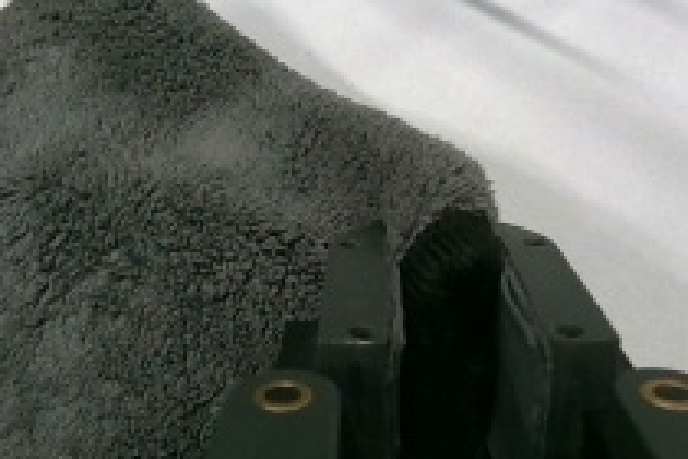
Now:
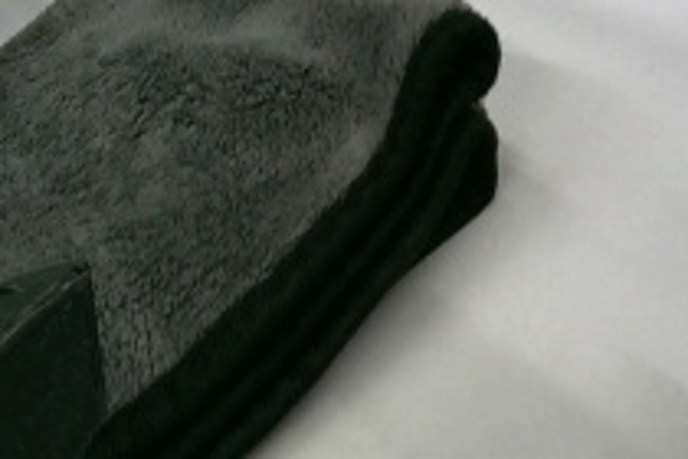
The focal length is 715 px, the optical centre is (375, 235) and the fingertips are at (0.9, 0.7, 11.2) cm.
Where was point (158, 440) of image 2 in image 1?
out of view
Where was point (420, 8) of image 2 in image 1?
[434, 172]
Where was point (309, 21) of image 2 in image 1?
[291, 146]
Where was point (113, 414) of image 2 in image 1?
out of view
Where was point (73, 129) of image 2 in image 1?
out of view
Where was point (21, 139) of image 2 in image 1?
out of view
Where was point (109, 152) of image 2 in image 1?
[0, 342]
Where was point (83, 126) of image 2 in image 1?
out of view
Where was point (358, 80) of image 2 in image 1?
[361, 267]
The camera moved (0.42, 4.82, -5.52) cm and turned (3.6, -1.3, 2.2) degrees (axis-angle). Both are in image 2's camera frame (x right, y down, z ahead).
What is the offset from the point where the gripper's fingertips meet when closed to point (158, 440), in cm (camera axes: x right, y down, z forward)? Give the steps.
Same point in image 1: out of view, so can't triangulate
Depth ≈ 13.4 cm
Right of the camera = (x - centre x) * depth / focal length = (158 - 375) * 13.4 / 715 = -4.1 cm
Down from the camera = (y - centre y) * depth / focal length = (440 - 235) * 13.4 / 715 = 3.8 cm
From the fingertips = (right, down, depth) - fingertips = (-4.1, 3.8, 13.4) - (0.9, 0.7, 11.2) = (-5.0, 3.1, 2.2) cm
Between the fingers? no
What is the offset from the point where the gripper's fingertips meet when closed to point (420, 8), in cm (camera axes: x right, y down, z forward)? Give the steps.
Same point in image 1: (434, 172)
Lens distortion: small
Without the rotation = (434, 172) rotated by (-3.6, 1.3, -2.2) degrees = (449, 214)
Parallax in y = 214 - 8 = 206 px
Pixels from centre = 214 - 235 = -21 px
Depth = (focal length * move down - pixels from centre * move ahead) / parallax = (715 * 4.82 - (-21) * (-5.52)) / 206 = (3446.3 - 115.92) / 206 = 3330.38 / 206 = 16.2 cm
Right of the camera = (x - centre x) * depth / focal length = (420 - 375) * 16.2 / 715 = 1.0 cm
Down from the camera = (y - centre y) * depth / focal length = (8 - 235) * 16.2 / 715 = -5.1 cm
From the fingertips = (right, down, depth) - fingertips = (1.0, -5.1, 16.2) - (0.9, 0.7, 11.2) = (0.1, -5.8, 5.0) cm
Between the fingers? no
